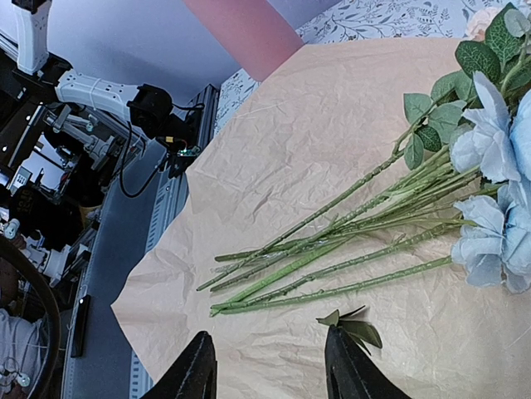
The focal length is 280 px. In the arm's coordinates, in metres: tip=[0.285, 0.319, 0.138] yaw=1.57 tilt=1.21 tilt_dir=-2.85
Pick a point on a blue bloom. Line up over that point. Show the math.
Blue bloom: at (493, 249)
Spot straight below the gripper: (373, 355)
Error right in the image ≈ 0.095 m
Error up in the image ≈ 0.034 m
Image right, in the arm's axes = (cos(yaw), sin(yaw)) = (cos(1.57), sin(1.57)) = (0.001, 1.000)
Image up, in the arm's axes = (-sin(yaw), cos(yaw)) = (-1.000, 0.001)
Move = error right × image right + error up × image up = 0.095 × (0.001, 1.000) + 0.034 × (-1.000, 0.001) = (-0.034, 0.095) m
Target = tip + move = (0.285, 0.319) + (-0.034, 0.095) = (0.251, 0.414) m
Distance to move = √((-0.034)² + 0.095²) = 0.101 m
Lined up before moving (within 0.02 m)? 0.101 ≥ 0.02, so no
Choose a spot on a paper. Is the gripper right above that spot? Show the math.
Paper: at (323, 120)
Spot straight below the gripper: (373, 355)
Error right in the image ≈ 0.001 m
Error up in the image ≈ 0.251 m
Image right, in the arm's axes = (cos(yaw), sin(yaw)) = (cos(1.57), sin(1.57)) = (0.001, 1.000)
Image up, in the arm's axes = (-sin(yaw), cos(yaw)) = (-1.000, 0.001)
Move = error right × image right + error up × image up = 0.001 × (0.001, 1.000) + 0.251 × (-1.000, 0.001) = (-0.251, 0.001) m
Target = tip + move = (0.285, 0.319) + (-0.251, 0.001) = (0.034, 0.320) m
Distance to move = √((-0.251)² + 0.001²) = 0.251 m
Lined up (within 0.02 m)? 0.251 ≥ 0.02, so no
